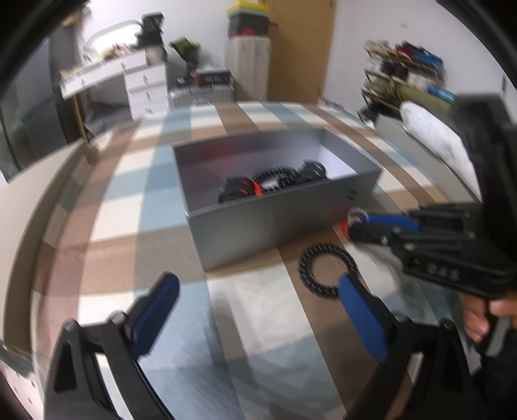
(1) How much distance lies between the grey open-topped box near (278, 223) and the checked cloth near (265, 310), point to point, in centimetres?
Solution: The distance from the grey open-topped box near (278, 223) to the checked cloth near (265, 310) is 6.5 cm.
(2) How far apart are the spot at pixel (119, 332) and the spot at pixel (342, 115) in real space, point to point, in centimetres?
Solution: The spot at pixel (342, 115) lies at a distance from the spot at pixel (119, 332) of about 65.9 cm.
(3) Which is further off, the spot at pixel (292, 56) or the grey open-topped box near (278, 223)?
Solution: Between the grey open-topped box near (278, 223) and the spot at pixel (292, 56), the one that lies farther from the camera is the spot at pixel (292, 56).
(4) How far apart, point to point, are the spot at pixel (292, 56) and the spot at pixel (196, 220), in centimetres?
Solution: The actual distance between the spot at pixel (292, 56) and the spot at pixel (196, 220) is close to 235.0 cm.
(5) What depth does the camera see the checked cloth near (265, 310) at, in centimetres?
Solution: The range from the camera to the checked cloth near (265, 310) is 13.3 cm.
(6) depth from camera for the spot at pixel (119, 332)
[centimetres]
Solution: The distance from the camera to the spot at pixel (119, 332) is 5.3 cm.
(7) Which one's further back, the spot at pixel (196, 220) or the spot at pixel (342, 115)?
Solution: Of the spot at pixel (196, 220) and the spot at pixel (342, 115), the camera is farther from the spot at pixel (342, 115).
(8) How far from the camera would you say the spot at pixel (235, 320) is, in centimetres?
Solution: From the look of it, the spot at pixel (235, 320) is 12.7 cm from the camera.
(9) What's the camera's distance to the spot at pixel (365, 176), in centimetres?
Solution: The range from the camera to the spot at pixel (365, 176) is 15.5 cm.
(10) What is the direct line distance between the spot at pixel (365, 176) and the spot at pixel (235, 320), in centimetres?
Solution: Measured point to point, the spot at pixel (365, 176) and the spot at pixel (235, 320) are 15.8 cm apart.
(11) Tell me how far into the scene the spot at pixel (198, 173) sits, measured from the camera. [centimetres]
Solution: The spot at pixel (198, 173) has a depth from the camera of 19.1 cm.
